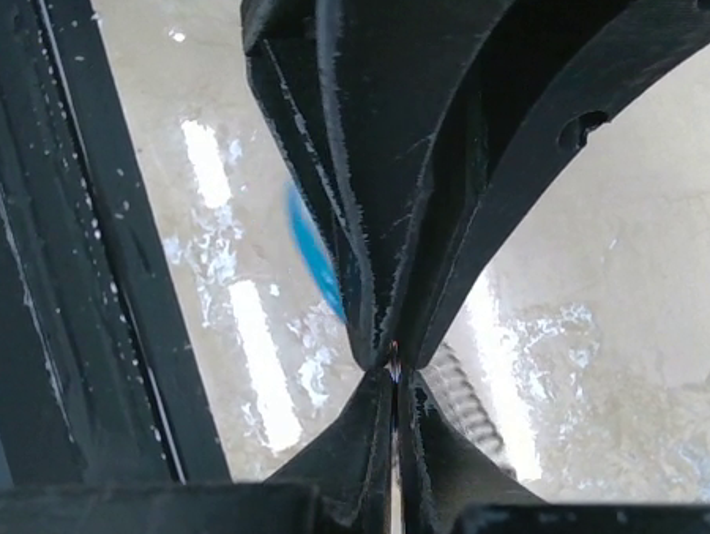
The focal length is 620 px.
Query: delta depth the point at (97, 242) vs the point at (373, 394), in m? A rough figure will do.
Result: 0.36
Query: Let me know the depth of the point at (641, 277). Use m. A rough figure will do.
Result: 0.45
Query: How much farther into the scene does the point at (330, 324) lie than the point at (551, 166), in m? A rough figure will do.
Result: 0.36
